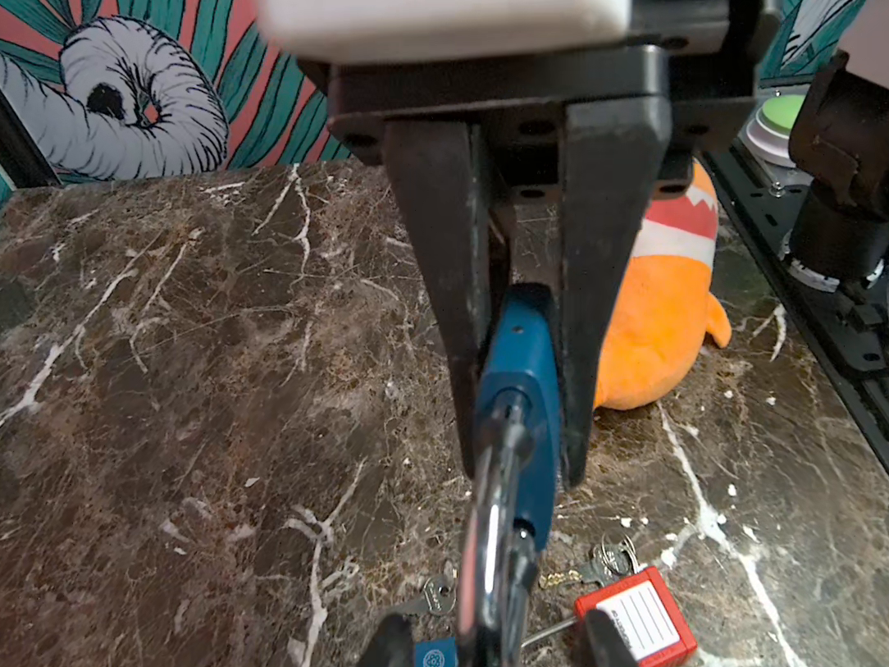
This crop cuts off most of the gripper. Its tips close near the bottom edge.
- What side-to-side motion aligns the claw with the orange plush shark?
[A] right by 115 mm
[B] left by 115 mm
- A
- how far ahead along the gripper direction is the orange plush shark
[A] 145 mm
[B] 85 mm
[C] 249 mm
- C
